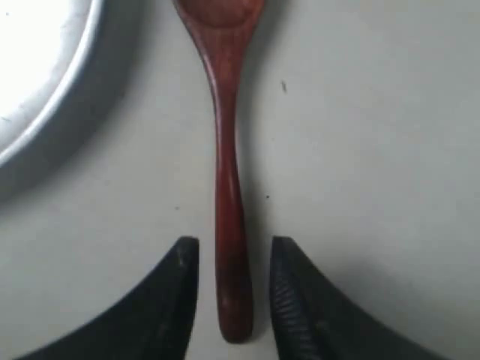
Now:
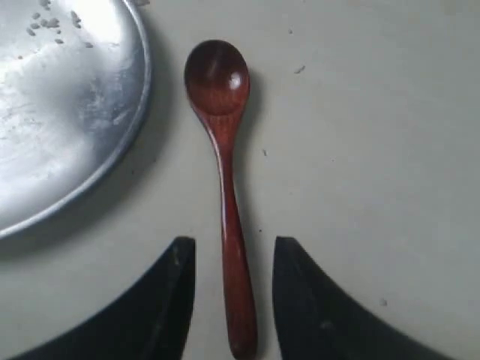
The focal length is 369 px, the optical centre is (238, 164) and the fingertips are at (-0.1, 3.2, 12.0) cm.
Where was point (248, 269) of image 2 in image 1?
[246, 252]
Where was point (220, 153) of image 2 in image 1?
[218, 94]
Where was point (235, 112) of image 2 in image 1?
[244, 24]
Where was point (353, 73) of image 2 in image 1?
out of view
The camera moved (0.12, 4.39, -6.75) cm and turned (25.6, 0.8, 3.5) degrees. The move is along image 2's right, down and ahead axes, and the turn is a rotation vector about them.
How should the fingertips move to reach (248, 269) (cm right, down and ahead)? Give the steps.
Same point in image 1: (246, 252)
Lens distortion: small
Without the rotation = (246, 252) rotated by (-25.6, -0.8, -3.5) degrees = (255, 462)
Parallax in y = 462 - 269 = 193 px
Pixels from centre = 462 - 164 = 298 px
Depth = (focal length * move down - pixels from centre * move ahead) / parallax = (369 * 4.39 - 298 * (-6.75)) / 193 = (1619.91 - (-2011.5)) / 193 = 3631.41 / 193 = 18.8 cm
Right of the camera = (x - centre x) * depth / focal length = (248 - 238) * 18.8 / 369 = 0.5 cm
Down from the camera = (y - centre y) * depth / focal length = (269 - 164) * 18.8 / 369 = 5.3 cm
From the fingertips = (right, down, depth) - fingertips = (0.5, 5.3, 18.8) - (-0.1, 3.2, 12.0) = (0.6, 2.1, 6.8) cm
Between the fingers? no
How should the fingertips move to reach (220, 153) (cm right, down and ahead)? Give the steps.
Same point in image 1: (218, 94)
Lens distortion: small
Without the rotation = (218, 94) rotated by (-25.6, -0.8, -3.5) degrees = (213, 263)
Parallax in y = 263 - 153 = 110 px
Pixels from centre = 263 - 164 = 99 px
Depth = (focal length * move down - pixels from centre * move ahead) / parallax = (369 * 4.39 - 99 * (-6.75)) / 110 = (1619.91 - (-668.25)) / 110 = 2288.16 / 110 = 20.8 cm
Right of the camera = (x - centre x) * depth / focal length = (220 - 238) * 20.8 / 369 = -1.0 cm
Down from the camera = (y - centre y) * depth / focal length = (153 - 164) * 20.8 / 369 = -0.6 cm
From the fingertips = (right, down, depth) - fingertips = (-1.0, -0.6, 20.8) - (-0.1, 3.2, 12.0) = (-0.9, -3.8, 8.8) cm
Between the fingers? no
